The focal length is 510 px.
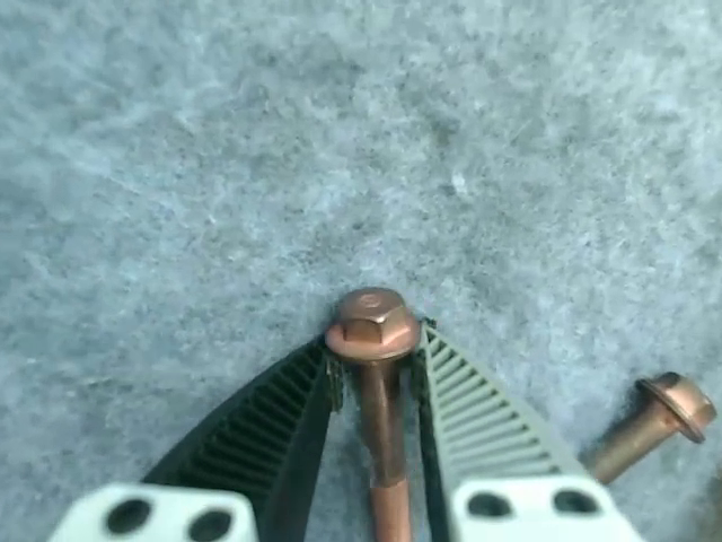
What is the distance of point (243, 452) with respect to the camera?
0.294 feet

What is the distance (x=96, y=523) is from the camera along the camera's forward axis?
70 millimetres

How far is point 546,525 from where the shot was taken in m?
0.07

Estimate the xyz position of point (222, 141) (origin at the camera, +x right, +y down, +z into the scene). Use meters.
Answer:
(-0.027, -0.025, 0.098)

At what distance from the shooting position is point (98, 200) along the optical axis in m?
0.10

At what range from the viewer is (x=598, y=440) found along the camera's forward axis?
0.461 ft

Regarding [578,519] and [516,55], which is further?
[516,55]

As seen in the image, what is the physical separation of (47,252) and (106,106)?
2.9cm

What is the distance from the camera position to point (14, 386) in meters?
0.10

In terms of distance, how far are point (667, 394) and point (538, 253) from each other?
0.05 metres

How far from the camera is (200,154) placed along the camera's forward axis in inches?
3.84

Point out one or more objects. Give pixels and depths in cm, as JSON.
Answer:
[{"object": "copper bolt", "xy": [377, 395], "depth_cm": 10.9}]

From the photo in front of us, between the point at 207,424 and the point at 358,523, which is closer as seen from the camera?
the point at 207,424

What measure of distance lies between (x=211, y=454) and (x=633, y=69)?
12.1 centimetres

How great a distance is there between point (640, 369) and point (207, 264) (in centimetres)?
11.6

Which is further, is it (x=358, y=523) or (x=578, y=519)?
(x=358, y=523)

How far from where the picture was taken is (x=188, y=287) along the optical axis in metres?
0.10

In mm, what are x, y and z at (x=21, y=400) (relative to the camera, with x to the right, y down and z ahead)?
(-67, 26, 100)
